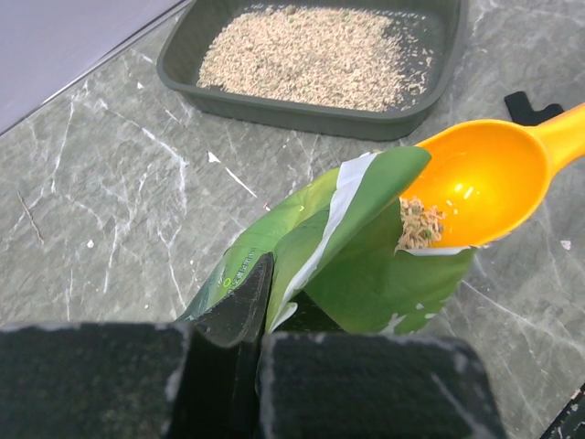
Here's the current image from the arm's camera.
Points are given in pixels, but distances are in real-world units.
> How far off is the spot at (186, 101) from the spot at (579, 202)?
45.1 cm
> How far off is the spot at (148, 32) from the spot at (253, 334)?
66.1 cm
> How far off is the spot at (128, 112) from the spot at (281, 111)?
25.0 cm
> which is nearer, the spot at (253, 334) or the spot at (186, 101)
the spot at (253, 334)
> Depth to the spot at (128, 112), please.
51.0 cm
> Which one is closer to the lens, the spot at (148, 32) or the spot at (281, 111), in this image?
the spot at (281, 111)
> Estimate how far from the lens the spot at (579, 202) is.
34.5 cm
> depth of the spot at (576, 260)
32.3 cm
